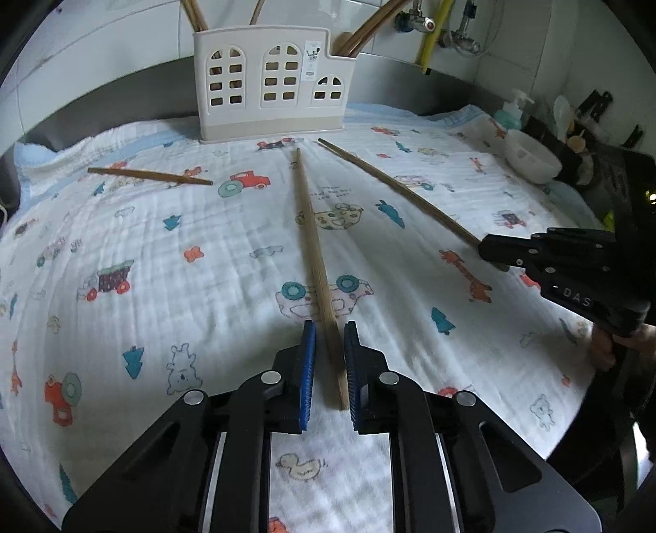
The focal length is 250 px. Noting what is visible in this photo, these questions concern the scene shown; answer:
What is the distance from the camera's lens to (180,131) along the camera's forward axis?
268 mm

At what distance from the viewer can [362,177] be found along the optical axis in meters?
0.228

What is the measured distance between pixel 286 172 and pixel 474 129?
41.8cm

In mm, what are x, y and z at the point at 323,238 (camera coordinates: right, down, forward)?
(-5, -18, 170)

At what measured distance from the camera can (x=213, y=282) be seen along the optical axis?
0.453 ft

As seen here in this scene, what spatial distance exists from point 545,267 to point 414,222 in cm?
11.2

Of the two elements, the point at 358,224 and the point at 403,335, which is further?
the point at 358,224

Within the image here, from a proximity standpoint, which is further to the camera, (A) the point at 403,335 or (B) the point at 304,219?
(B) the point at 304,219

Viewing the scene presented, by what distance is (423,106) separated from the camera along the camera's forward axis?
444mm

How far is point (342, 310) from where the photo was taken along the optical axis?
0.138 m

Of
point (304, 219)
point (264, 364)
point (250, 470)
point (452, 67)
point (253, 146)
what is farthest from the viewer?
point (452, 67)

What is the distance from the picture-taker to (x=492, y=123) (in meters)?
0.367

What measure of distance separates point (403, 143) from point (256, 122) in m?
0.194

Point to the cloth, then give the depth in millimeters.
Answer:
(144, 254), 142 millimeters

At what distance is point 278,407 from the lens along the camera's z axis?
6.6 cm

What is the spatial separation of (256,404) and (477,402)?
0.066 meters

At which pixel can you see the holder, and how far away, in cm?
(271, 82), 22.2 cm

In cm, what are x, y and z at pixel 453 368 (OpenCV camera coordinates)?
(6.8, 5.7, 12.0)

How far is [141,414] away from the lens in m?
0.082
